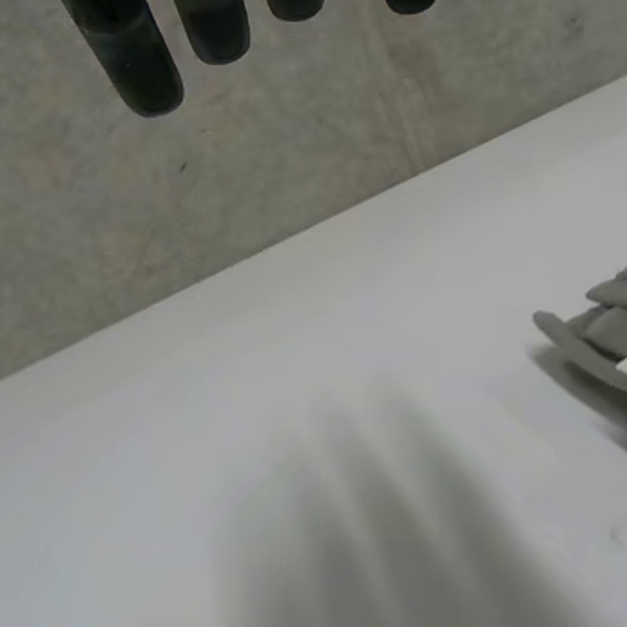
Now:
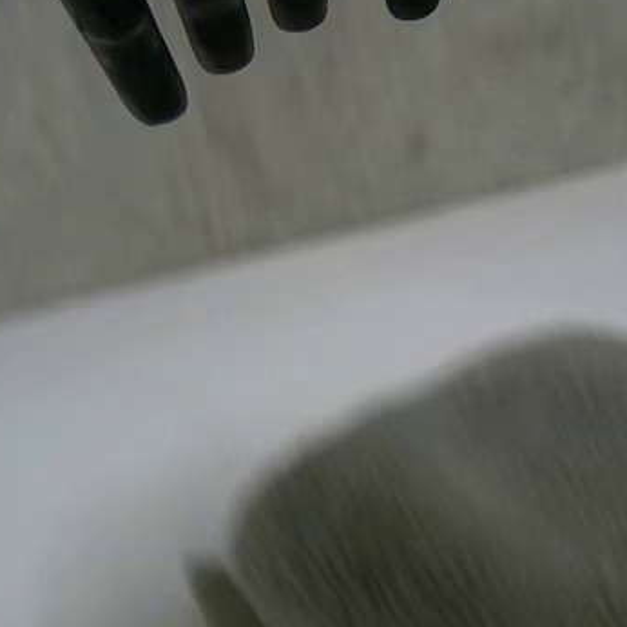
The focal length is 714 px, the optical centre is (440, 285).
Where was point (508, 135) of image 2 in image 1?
out of view
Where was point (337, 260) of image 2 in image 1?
[529, 144]
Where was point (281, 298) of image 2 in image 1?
[495, 182]
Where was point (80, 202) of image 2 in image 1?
[297, 139]
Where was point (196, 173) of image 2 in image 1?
[386, 93]
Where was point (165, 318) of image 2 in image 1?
[398, 219]
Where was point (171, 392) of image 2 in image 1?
[441, 263]
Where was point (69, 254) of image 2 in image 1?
[297, 187]
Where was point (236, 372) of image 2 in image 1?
[489, 239]
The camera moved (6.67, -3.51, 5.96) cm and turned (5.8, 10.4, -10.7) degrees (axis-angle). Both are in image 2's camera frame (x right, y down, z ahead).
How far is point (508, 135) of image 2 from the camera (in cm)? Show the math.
Same point in image 1: out of view, so can't triangulate
Depth by eye ~ 78.0 cm
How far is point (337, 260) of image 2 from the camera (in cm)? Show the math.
Same point in image 1: (529, 144)
Lens distortion: small
Without the rotation = (529, 144) rotated by (-5.8, -10.4, 10.7) degrees = (417, 225)
Shift in x = 417 - 337 = 80 px
Pixels from centre = 417 - 440 = -23 px
Depth = (focal length * move right - pixels from centre * move ahead) / shift = (714 * 6.67 - (-23) * 5.96) / 80 = (4762.38 - (-137.08)) / 80 = 4899.46 / 80 = 61.2 cm
